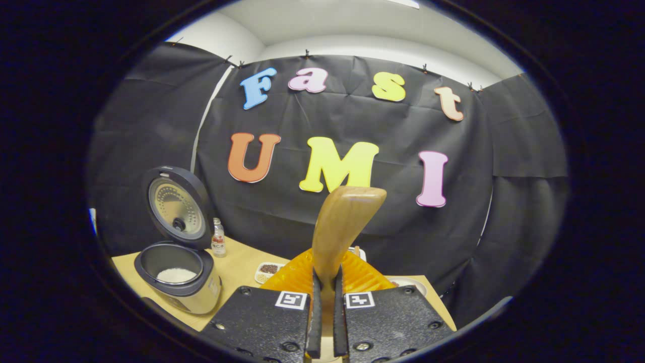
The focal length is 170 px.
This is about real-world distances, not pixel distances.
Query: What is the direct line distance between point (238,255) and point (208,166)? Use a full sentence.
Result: A string stretched from point (238,255) to point (208,166) would measure 615 mm.
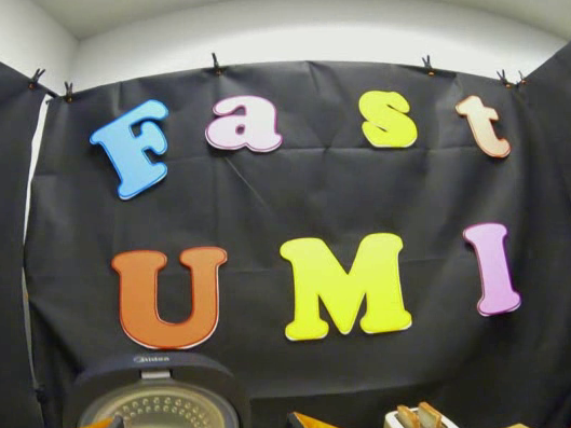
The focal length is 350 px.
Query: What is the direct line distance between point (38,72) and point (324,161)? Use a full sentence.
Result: A string stretched from point (38,72) to point (324,161) would measure 1037 mm.
